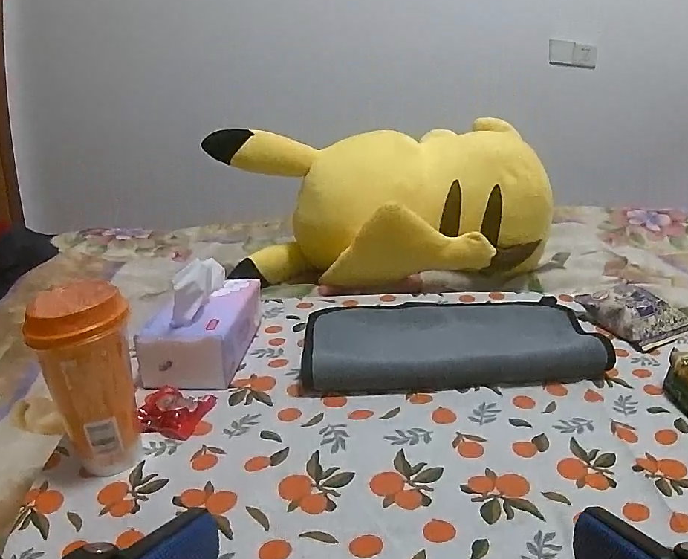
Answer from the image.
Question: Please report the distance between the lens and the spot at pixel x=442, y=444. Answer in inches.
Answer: I'd estimate 16.2 in.

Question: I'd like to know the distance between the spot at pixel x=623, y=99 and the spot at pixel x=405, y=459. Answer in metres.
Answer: It's about 1.830 m.

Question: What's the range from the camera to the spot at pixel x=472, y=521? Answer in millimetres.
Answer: Estimated at 327 mm.

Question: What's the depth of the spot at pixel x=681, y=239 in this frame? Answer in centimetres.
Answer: Its depth is about 100.6 cm.

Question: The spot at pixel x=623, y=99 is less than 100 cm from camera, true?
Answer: Nope.

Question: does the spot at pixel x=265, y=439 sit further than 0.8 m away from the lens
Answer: Nope.

